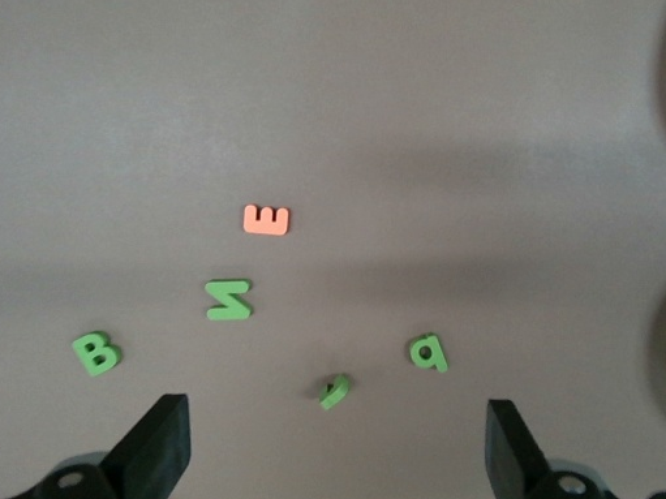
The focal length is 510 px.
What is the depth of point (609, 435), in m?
0.431
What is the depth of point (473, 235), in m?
0.393
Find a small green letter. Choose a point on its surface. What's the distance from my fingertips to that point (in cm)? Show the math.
Where the fingertips would meet: pixel (338, 423), depth ≈ 16.4 cm
Small green letter: pixel (95, 349), depth ≈ 37.6 cm
Ahead = object depth - fingertip depth = 37.6 - 16.4 = 21.2 cm
Right of the fingertips ≈ -19.5 cm
Down from the fingertips ≈ 2.6 cm
Total distance = √(ahead² + right² + down²) = √(21.2² + (-19.5)² + 2.6²) = 28.9 cm
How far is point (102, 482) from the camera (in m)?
0.103
